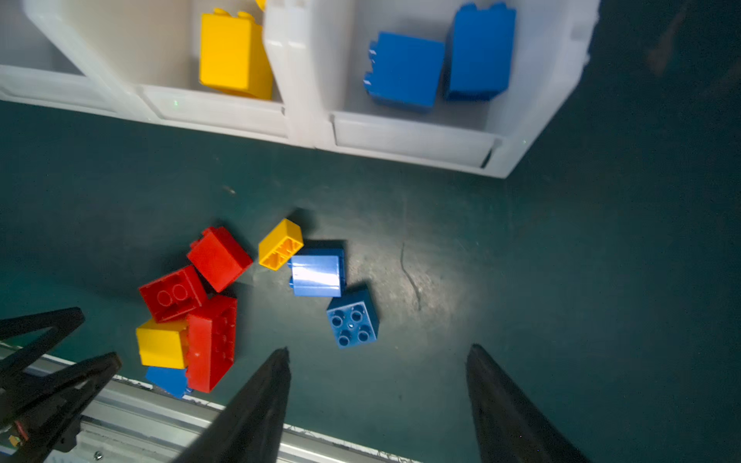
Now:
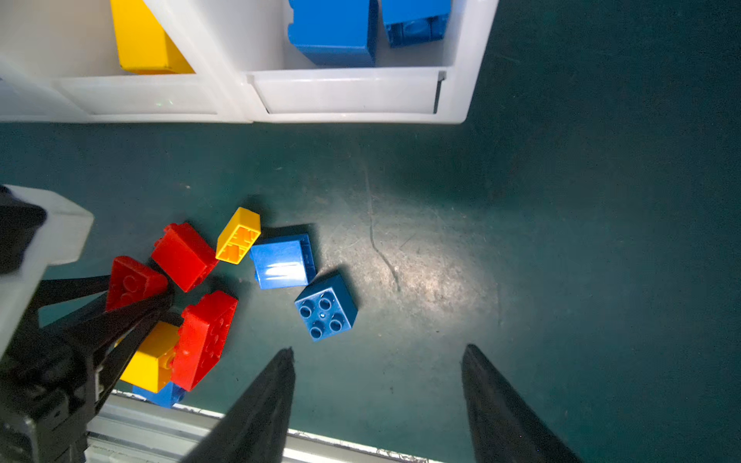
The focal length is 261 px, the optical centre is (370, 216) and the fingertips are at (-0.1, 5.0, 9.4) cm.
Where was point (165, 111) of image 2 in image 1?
[235, 127]
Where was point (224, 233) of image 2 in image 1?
[267, 240]
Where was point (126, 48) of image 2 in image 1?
[209, 66]
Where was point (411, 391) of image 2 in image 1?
[418, 400]
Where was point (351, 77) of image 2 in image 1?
[421, 130]
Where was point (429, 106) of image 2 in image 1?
[479, 162]
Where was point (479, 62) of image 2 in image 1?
[533, 139]
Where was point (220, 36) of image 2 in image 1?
[318, 82]
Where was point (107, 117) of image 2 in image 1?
[175, 123]
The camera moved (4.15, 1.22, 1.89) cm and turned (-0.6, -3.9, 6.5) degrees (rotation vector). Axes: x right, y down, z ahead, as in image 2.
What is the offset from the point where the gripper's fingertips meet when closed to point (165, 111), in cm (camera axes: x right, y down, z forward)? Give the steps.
In image 1: (235, 127)
Lens distortion: small
Corrected for the turn = (235, 127) rotated by (0.6, 3.9, -6.5) degrees = (247, 141)
Disparity in x = 247 − 165 = 82 px
Pixels from centre = 247 − 370 = -123 px
Depth = (focal length × move right − pixels from centre × move ahead) ÷ disparity = (261 × 4.15 − (-123) × 1.89) ÷ 82 = (1083.15 − (-232.47)) ÷ 82 = 1315.62 ÷ 82 = 16.0 cm
Right of the camera ≈ -12.6 cm
Down from the camera ≈ -6.0 cm
Offset = (right, down, depth) − fingertips = (-12.6, -6.0, 16.0) − (-0.1, 5.0, 9.4) = (-12.5, -11.0, 6.6) cm
Between the fingers? no
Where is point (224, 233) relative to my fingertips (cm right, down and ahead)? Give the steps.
In image 1: (267, 240)
Lens distortion: small
Corrected for the turn = (267, 240) rotated by (0.6, 3.9, -6.5) degrees = (290, 247)
Disparity in x = 290 − 224 = 66 px
Pixels from centre = 290 − 370 = -80 px
Depth = (focal length × move right − pixels from centre × move ahead) ÷ disparity = (261 × 4.15 − (-80) × 1.89) ÷ 66 = (1083.15 − (-151.2)) ÷ 66 = 1234.35 ÷ 66 = 18.7 cm
Right of the camera = (x − centre x) × depth ÷ focal length = (224 − 370) × 18.7 ÷ 261 = -10.5 cm
Down from the camera = (y − centre y) × depth ÷ focal length = (233 − 216) × 18.7 ÷ 261 = 1.2 cm
Offset = (right, down, depth) − fingertips = (-10.5, 1.2, 18.7) − (-0.1, 5.0, 9.4) = (-10.4, -3.8, 9.3) cm
Between the fingers? no
